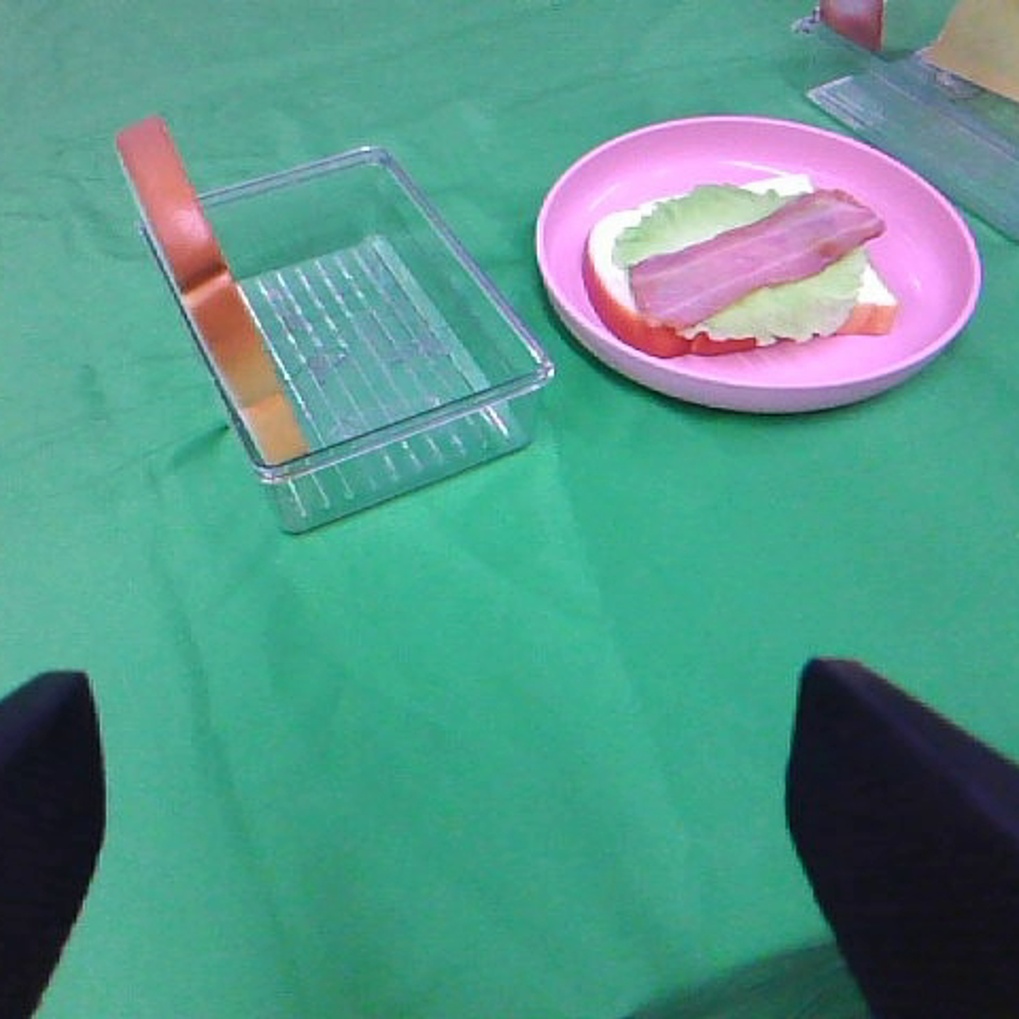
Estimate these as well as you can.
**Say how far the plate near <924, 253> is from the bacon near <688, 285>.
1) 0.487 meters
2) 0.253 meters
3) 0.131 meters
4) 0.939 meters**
3

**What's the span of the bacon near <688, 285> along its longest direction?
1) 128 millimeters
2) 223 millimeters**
1

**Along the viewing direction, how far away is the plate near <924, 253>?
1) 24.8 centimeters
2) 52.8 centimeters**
2

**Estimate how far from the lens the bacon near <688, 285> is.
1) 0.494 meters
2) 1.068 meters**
1

